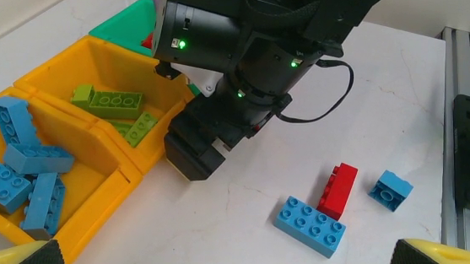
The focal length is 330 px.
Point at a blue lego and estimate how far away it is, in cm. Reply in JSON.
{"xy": [301, 222], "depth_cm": 32.8}
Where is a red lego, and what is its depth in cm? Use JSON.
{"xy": [335, 195], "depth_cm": 33.7}
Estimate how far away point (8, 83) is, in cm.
48.0
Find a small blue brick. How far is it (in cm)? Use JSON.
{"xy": [5, 191], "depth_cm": 31.8}
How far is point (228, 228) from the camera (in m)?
0.342
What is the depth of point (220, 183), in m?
0.379
